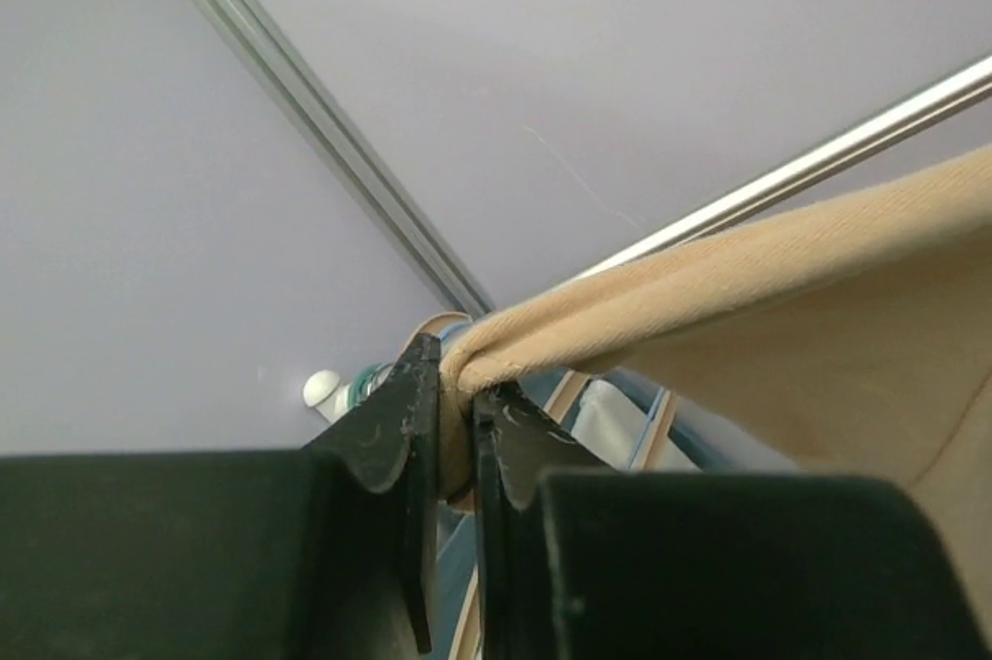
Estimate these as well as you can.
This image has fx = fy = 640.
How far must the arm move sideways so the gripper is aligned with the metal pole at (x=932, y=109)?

right by 200 mm

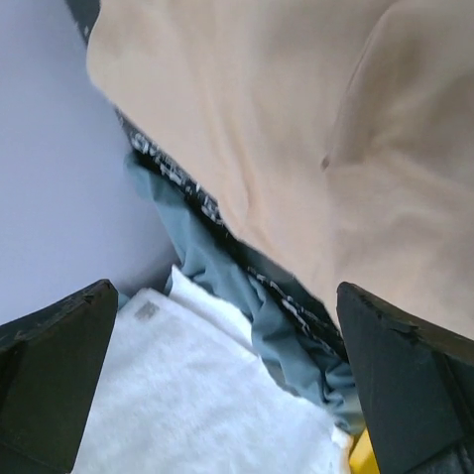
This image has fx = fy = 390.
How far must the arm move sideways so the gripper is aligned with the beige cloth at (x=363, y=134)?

right by 65 mm

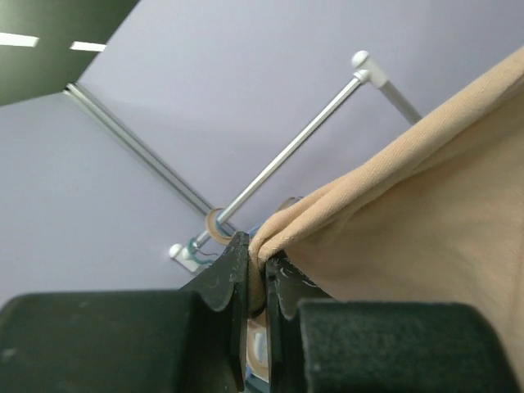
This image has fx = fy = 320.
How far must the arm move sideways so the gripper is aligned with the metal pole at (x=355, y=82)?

right by 146 mm

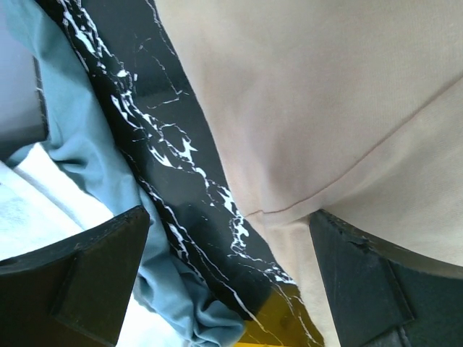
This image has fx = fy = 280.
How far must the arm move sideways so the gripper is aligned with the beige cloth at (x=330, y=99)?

right by 41 mm

